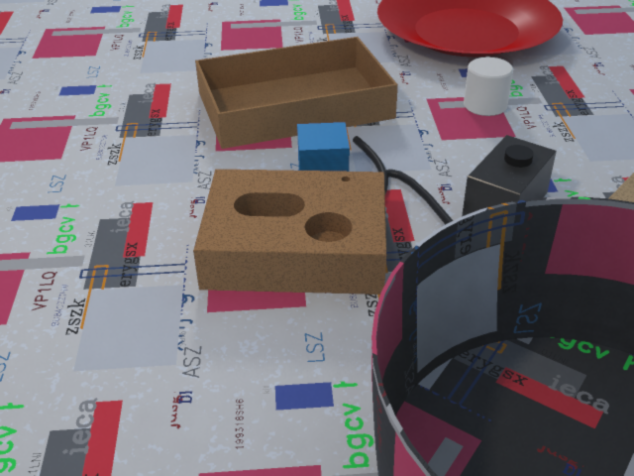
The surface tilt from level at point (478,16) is 0 deg.
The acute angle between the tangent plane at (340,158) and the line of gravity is 0 deg.
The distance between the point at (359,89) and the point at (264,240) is 20.2 centimetres.
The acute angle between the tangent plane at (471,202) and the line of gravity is 0 deg.
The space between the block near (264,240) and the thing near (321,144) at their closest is 2.0 centimetres.
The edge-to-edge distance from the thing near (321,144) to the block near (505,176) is 8.6 centimetres.
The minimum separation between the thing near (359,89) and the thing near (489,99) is 6.2 centimetres.
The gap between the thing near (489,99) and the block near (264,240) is 15.7 centimetres.
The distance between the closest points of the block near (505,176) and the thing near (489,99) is 8.7 centimetres.
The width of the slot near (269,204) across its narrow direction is 2.5 centimetres.
